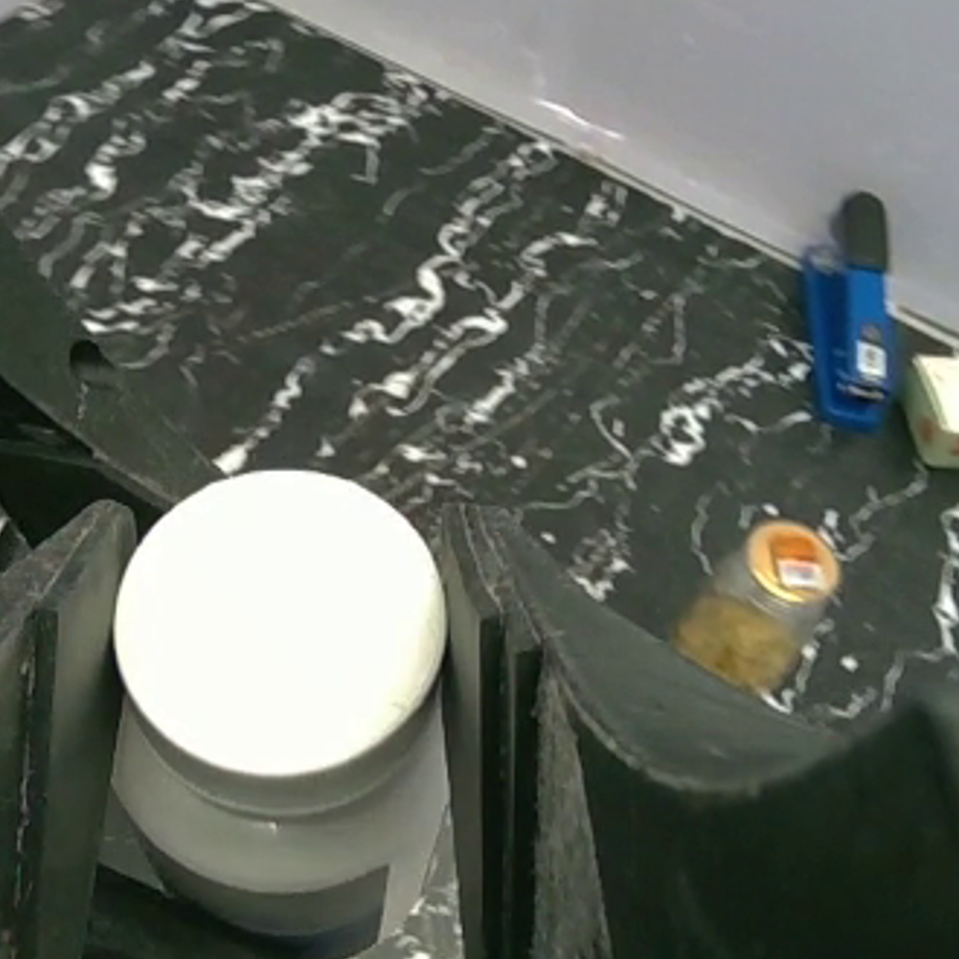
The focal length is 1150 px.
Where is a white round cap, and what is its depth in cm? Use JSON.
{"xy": [280, 605], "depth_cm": 13.2}
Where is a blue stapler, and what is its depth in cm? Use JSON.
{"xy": [844, 277], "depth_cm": 67.0}
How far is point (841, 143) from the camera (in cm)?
71.1
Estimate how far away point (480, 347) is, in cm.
66.0
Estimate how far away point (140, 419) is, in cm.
18.6
